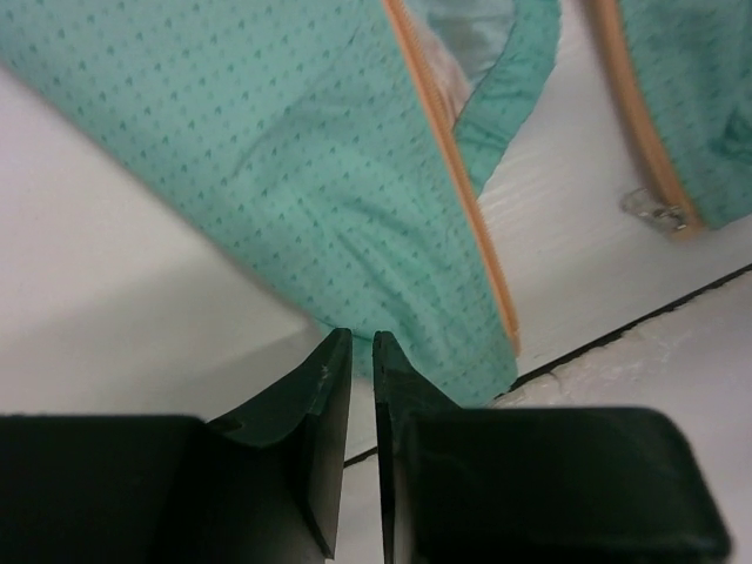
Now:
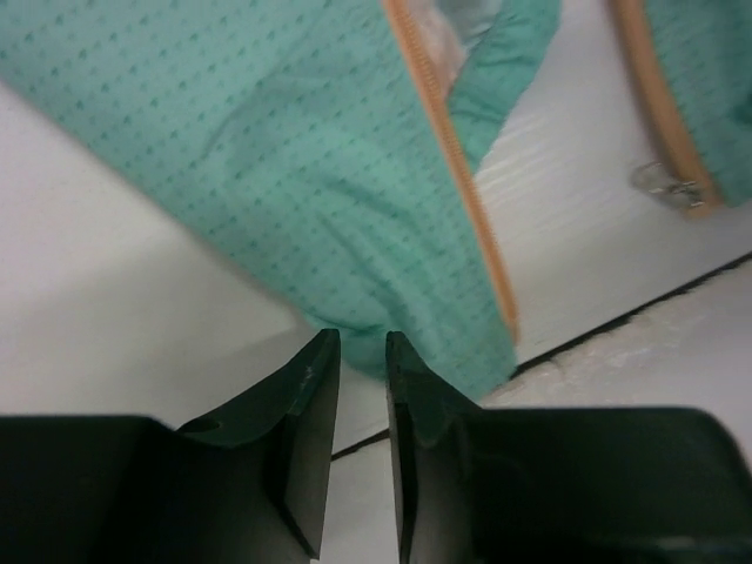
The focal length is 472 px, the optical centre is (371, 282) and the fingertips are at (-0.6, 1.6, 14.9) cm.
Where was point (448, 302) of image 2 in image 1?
[454, 314]
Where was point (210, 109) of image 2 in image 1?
[242, 132]
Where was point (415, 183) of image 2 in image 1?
[424, 203]
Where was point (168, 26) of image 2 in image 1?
[208, 58]
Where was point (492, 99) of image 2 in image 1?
[495, 128]
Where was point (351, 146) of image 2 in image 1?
[367, 168]
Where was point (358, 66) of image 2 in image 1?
[376, 96]
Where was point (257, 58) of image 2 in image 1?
[287, 87]
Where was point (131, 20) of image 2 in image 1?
[174, 52]
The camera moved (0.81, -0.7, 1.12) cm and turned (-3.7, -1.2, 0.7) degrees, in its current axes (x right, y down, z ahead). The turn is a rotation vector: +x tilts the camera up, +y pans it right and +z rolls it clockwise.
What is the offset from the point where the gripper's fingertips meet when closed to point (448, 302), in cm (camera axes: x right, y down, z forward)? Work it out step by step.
In image 1: (454, 314)
Lens distortion: small
Without the rotation = (454, 314) rotated by (3.7, 1.2, -0.7) degrees = (464, 282)
Shift in y = 282 - 302 = -20 px
Pixels from centre = 282 - 282 = 0 px
Depth = (focal length * move down - pixels from centre * move ahead) / shift = (472 * (-0.7) - 0 * 1.12) / (-20) = (-330.4 - 0) / (-20) = -330.4 / (-20) = 16.5 cm
Right of the camera = (x - centre x) * depth / focal length = (448 - 371) * 16.5 / 472 = 2.7 cm
Down from the camera = (y - centre y) * depth / focal length = (302 - 282) * 16.5 / 472 = 0.7 cm
From the fingertips = (right, down, depth) - fingertips = (2.7, 0.7, 16.5) - (-0.6, 1.6, 14.9) = (3.3, -0.9, 1.6) cm
Would the fingertips close on that exact spot? no
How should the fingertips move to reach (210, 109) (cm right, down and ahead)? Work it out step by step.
In image 1: (242, 132)
Lens distortion: small
Without the rotation = (242, 132) rotated by (3.7, 1.2, -0.7) degrees = (248, 100)
Shift in x = 248 - 210 = 38 px
Pixels from centre = 248 - 371 = -123 px
Depth = (focal length * move right - pixels from centre * move ahead) / shift = (472 * 0.81 - (-123) * 1.12) / 38 = (382.32 - (-137.76)) / 38 = 520.08 / 38 = 13.7 cm
Right of the camera = (x - centre x) * depth / focal length = (210 - 371) * 13.7 / 472 = -4.7 cm
Down from the camera = (y - centre y) * depth / focal length = (109 - 282) * 13.7 / 472 = -5.0 cm
From the fingertips = (right, down, depth) - fingertips = (-4.7, -5.0, 13.7) - (-0.6, 1.6, 14.9) = (-4.1, -6.6, -1.2) cm
Would the fingertips close on that exact spot? no
